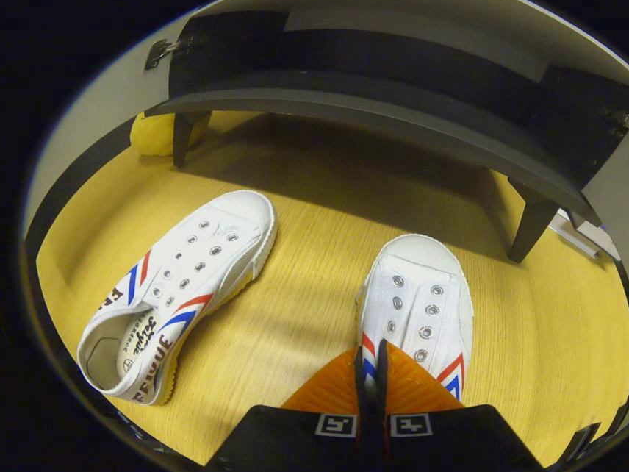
Q1. What's the distance between the surface at 339,261 and the cabinet @ 371,107?
A1. Approx. 5.5 inches

Q2. Do you think the surface at 537,184 or the surface at 538,315 is closer to the camera?
A2. The surface at 537,184

Q3. I need to know: is the cabinet @ 371,107 over 3 inches from the camera? Write 1 for yes and 0 for no.
A3. 1

Q4. Which is further into the scene, the surface at 341,348 or the surface at 484,175?
A4. The surface at 484,175

Q5. Let me know the depth of the surface at 223,323.
A5. Approx. 6.1 inches

